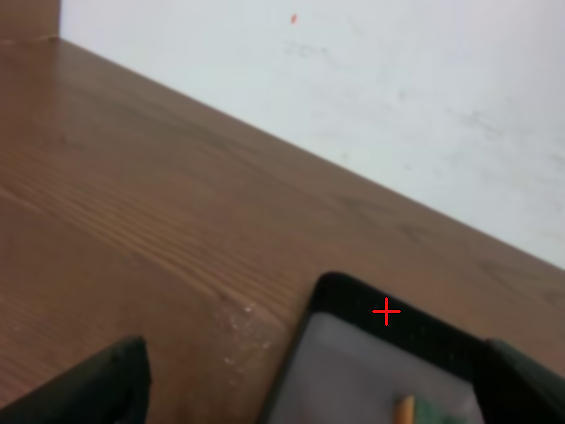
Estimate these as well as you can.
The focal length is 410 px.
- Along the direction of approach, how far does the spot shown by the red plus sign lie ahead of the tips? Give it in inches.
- 8.1 inches
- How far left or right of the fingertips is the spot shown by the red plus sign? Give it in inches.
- 2.4 inches right
